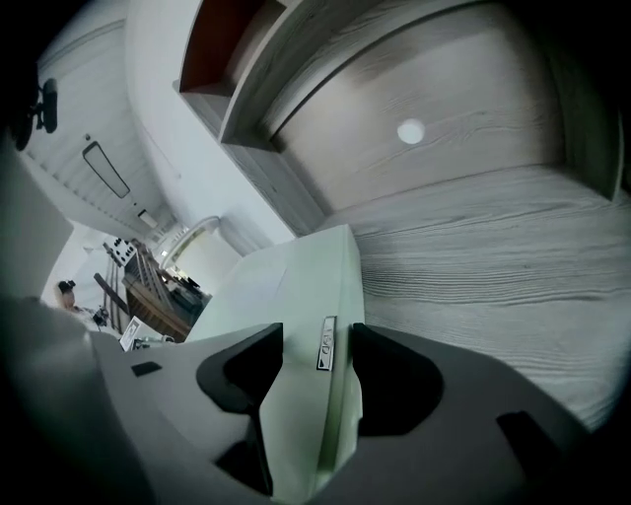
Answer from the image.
Question: Tell me how far into the scene pixel x=291, y=217 sits, measured from the camera. [centimeters] Just the number.
Answer: 38.6

Question: Give an estimate of the distance between pixel x=208, y=291 and pixel x=181, y=247. [centimeters] Just the number.
Answer: 31.7

Question: What's the camera's distance to the folder at x=295, y=287? [centimeters] Just the number.
Answer: 15.0

Question: Depth reading at pixel x=208, y=291? [centimeters] Just the number.
Answer: 78.8

Question: does pixel x=373, y=294 exceed 30 cm in distance from the camera
Answer: no

